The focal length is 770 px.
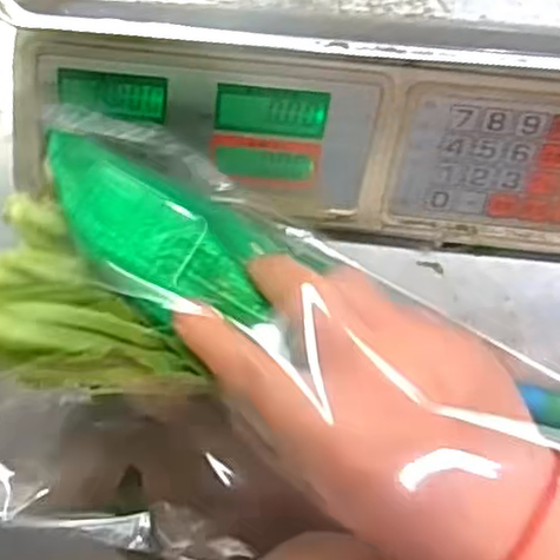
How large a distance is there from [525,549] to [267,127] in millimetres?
221

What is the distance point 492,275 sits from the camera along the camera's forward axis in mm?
470

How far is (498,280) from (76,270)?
25.4cm

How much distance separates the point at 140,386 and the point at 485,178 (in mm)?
227

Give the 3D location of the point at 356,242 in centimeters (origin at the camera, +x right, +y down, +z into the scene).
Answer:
(4.3, -2.4, 46.7)

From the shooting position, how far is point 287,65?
389mm

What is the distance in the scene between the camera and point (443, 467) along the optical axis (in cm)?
28.8

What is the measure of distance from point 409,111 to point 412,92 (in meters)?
0.011

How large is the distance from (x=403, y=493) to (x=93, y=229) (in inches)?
5.83

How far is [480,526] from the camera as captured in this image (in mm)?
291

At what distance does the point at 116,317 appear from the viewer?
312 millimetres

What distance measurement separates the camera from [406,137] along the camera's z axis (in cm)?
41.5

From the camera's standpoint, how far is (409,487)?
285mm

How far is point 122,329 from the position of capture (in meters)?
0.311

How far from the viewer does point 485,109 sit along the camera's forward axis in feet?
1.340

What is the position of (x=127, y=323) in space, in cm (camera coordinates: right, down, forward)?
(-6.2, 1.7, 31.2)

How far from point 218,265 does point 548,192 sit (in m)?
0.212

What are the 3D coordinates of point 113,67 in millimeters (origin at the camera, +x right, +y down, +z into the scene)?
(-87, -112, 387)
